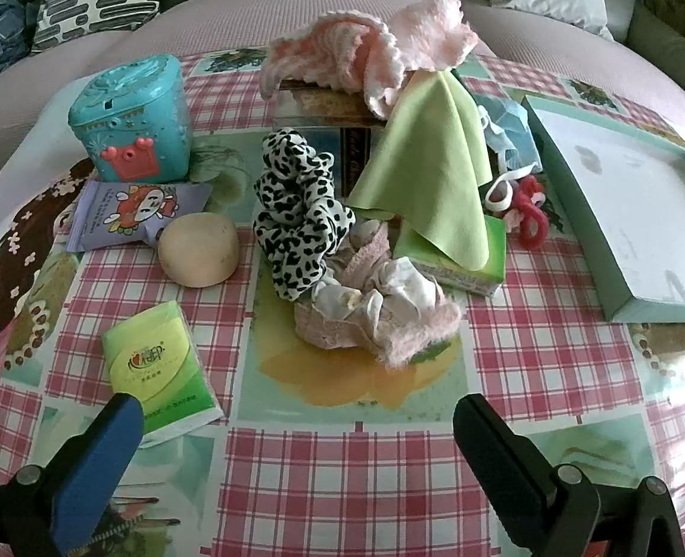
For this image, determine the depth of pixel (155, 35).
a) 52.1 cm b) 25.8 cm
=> a) 52.1 cm
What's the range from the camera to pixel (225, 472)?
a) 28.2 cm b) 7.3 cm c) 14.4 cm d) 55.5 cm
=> c) 14.4 cm
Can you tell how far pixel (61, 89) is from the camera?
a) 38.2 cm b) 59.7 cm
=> a) 38.2 cm
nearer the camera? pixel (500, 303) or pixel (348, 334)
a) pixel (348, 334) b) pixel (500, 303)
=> a) pixel (348, 334)
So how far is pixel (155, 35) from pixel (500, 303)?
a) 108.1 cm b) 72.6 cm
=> b) 72.6 cm
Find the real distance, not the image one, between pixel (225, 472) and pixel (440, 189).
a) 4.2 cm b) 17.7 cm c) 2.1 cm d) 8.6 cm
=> b) 17.7 cm
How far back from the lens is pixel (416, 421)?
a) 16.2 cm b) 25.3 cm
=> a) 16.2 cm
